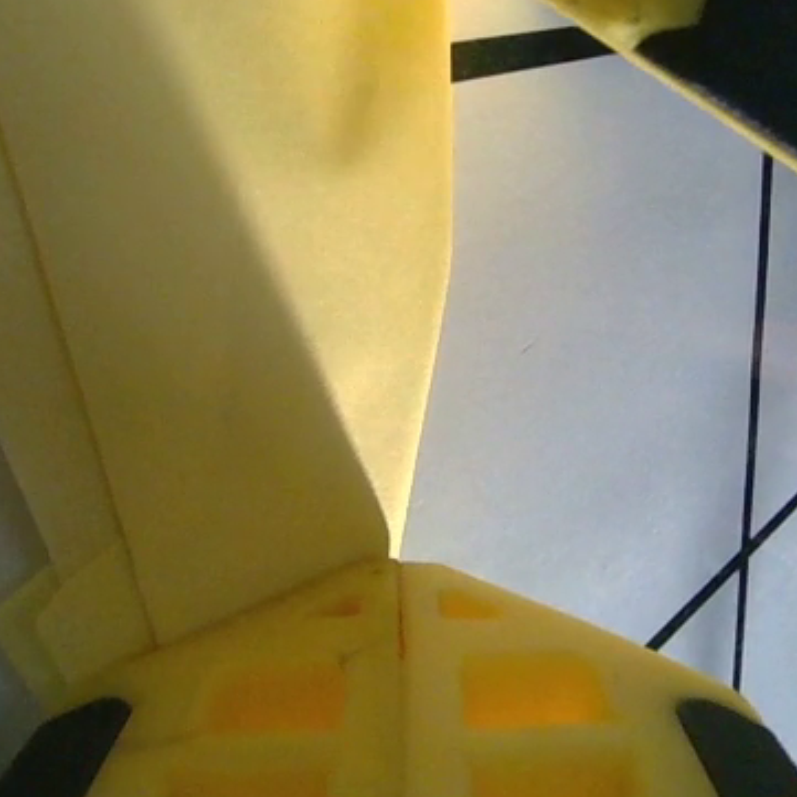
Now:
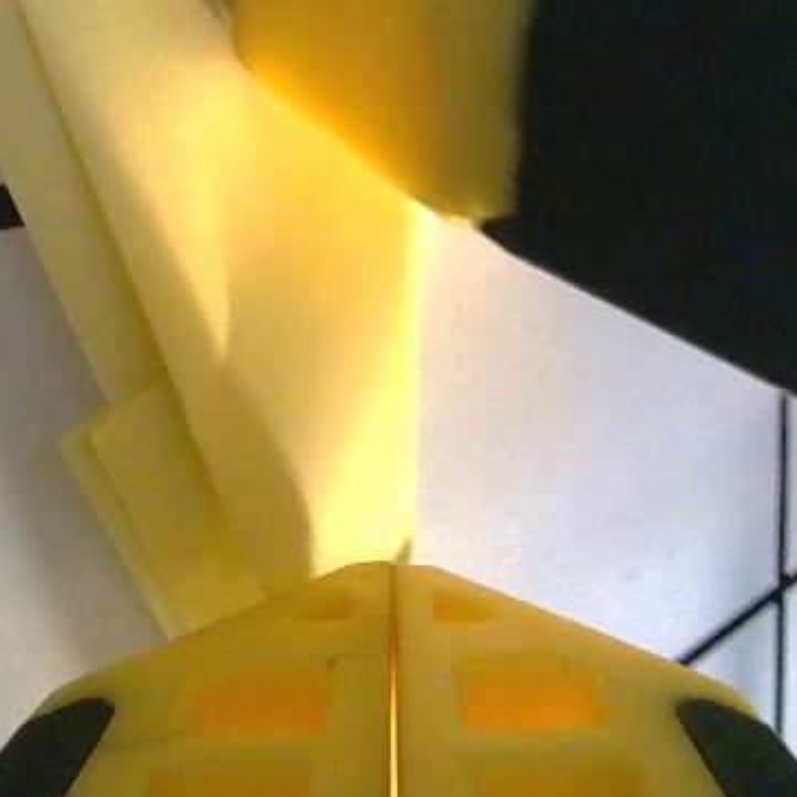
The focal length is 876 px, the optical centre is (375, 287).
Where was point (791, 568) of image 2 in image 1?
[755, 533]
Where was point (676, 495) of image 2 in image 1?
[658, 471]
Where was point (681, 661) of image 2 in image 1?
[655, 637]
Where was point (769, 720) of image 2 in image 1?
[729, 681]
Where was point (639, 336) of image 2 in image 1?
[629, 308]
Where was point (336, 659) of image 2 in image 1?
on the gripper
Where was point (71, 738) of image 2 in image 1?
on the gripper
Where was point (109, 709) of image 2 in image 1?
on the gripper
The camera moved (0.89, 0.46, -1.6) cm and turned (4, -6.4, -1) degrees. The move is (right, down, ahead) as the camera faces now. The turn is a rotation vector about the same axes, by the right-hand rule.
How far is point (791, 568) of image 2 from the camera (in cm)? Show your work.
Match in image 1: (755, 533)
Lens distortion: small
With the camera's turn undone = (755, 533) rotated by (-4, 6.4, 1) degrees = (883, 625)
Shift in x = 883 - 791 = 92 px
Pixels from centre = 883 - 375 = 508 px
Depth = (focal length × move right - pixels from centre × move ahead) / shift = (876 × 0.89 - 508 × (-1.6)) / 92 = (779.64 - (-812.8)) / 92 = 1592.44 / 92 = 17.3 cm
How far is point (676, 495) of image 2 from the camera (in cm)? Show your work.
Match in image 1: (658, 471)
Lens distortion: small
With the camera's turn undone = (658, 471) rotated by (-4, 6.4, 1) degrees = (773, 552)
Shift in x = 773 - 676 = 97 px
Pixels from centre = 773 - 375 = 398 px
Depth = (focal length × move right - pixels from centre × move ahead) / shift = (876 × 0.89 - 398 × (-1.6)) / 97 = (779.64 - (-636.8)) / 97 = 1416.44 / 97 = 14.6 cm
